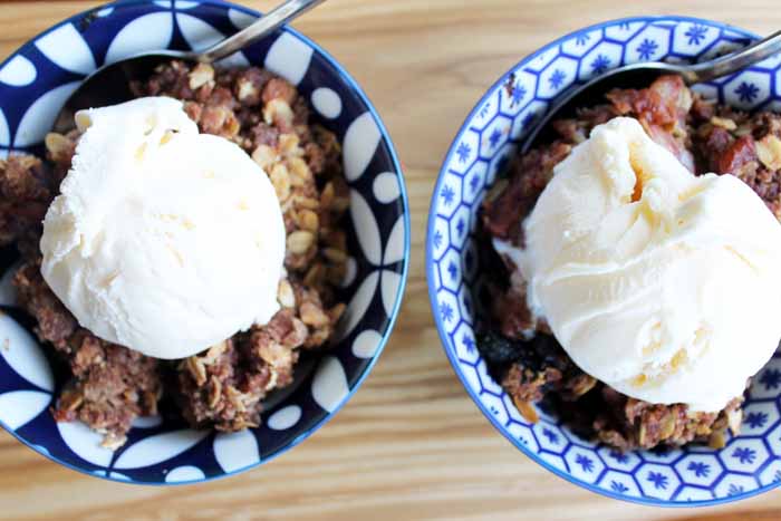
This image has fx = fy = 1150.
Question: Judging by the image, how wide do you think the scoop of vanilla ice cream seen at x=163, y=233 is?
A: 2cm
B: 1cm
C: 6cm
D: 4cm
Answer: C: 6cm

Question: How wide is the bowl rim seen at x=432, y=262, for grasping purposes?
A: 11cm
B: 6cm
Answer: A: 11cm

